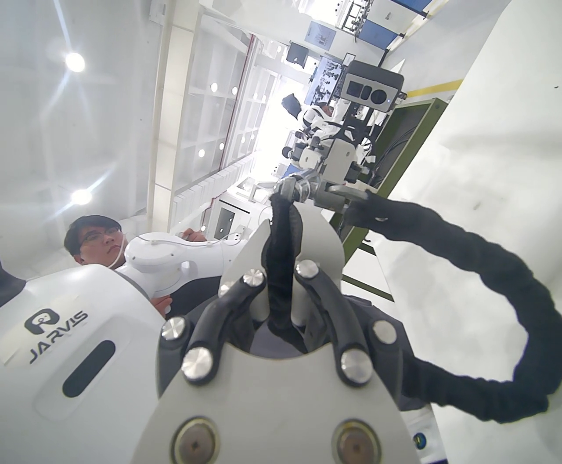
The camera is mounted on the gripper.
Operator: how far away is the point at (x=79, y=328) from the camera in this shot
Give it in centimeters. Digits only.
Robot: 24.4
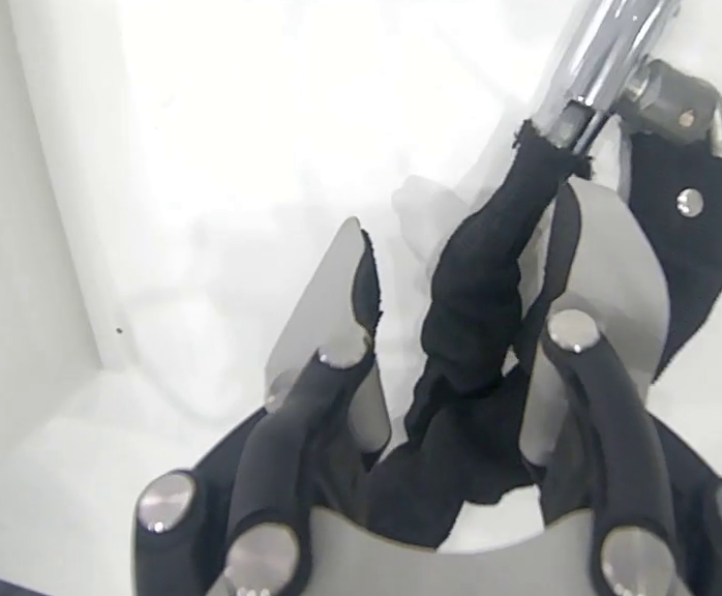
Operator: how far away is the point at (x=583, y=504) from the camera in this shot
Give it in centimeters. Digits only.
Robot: 6.6
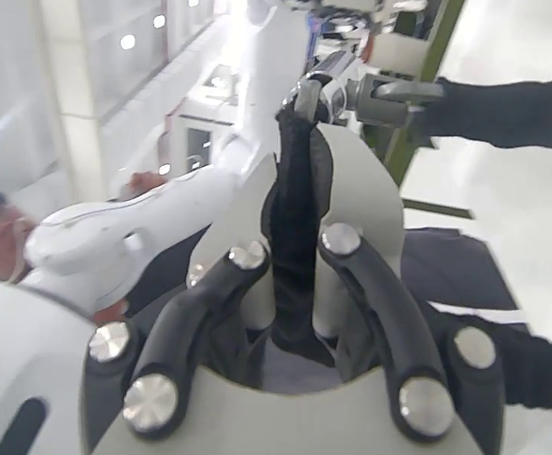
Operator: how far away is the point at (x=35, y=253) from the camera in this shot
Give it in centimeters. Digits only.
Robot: 47.0
